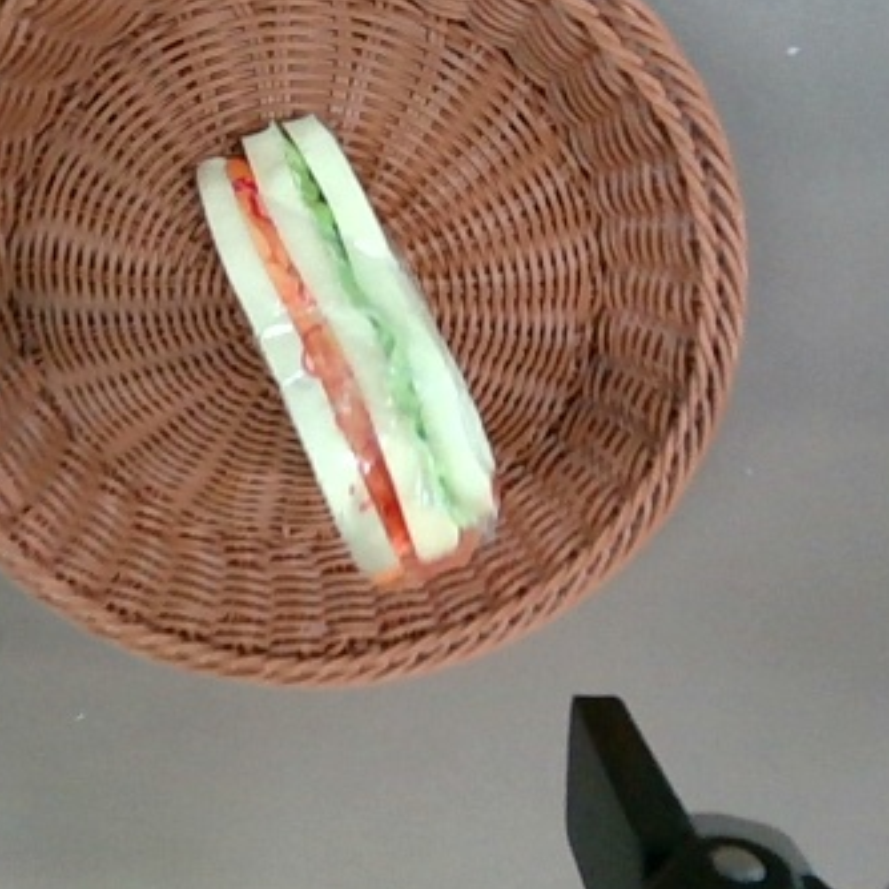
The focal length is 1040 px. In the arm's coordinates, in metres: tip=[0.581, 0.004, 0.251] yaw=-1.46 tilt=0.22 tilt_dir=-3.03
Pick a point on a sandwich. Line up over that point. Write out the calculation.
Sandwich: at (344, 344)
Going straight down, the gripper lands at: (306, 357)
Gap right in the image ≈ 0.011 m
Gap up in the image ≈ 0.003 m
Image right, in the arm's axes = (cos(yaw), sin(yaw)) = (cos(-1.46), sin(-1.46)) = (0.111, -0.994)
Image up, in the arm's axes = (-sin(yaw), cos(yaw)) = (0.994, 0.111)
Move = gap right * image right + gap up * image up = 0.011 * (0.111, -0.994) + 0.003 * (0.994, 0.111) = (0.004, -0.011) m
Goal = tip + move = (0.581, 0.004) + (0.004, -0.011) = (0.585, -0.007) m
Length of the move = sqrt(0.004^2 + (-0.011)^2) = 0.012 m
Lined up before the move (within 0.02 m)? 0.012 < 0.02, so yes
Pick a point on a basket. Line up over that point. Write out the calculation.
Basket: at (49, 339)
Going straight down, the gripper lands at: (306, 357)
Gap right in the image ≈ -0.101 m
Gap up in the image ≈ -0.021 m
Image right, in the arm's axes = (cos(yaw), sin(yaw)) = (cos(-1.46), sin(-1.46)) = (0.111, -0.994)
Image up, in the arm's axes = (-sin(yaw), cos(yaw)) = (0.994, 0.111)
Move = gap right * image right + gap up * image up = -0.101 * (0.111, -0.994) + (-0.021) * (0.994, 0.111) = (-0.032, 0.098) m
Goal = tip + move = (0.581, 0.004) + (-0.032, 0.098) = (0.549, 0.102) m
Length of the move = sqrt((-0.032)^2 + 0.098^2) = 0.103 m
Lined up before the move (within 0.02 m)? 0.103 >= 0.02, so no
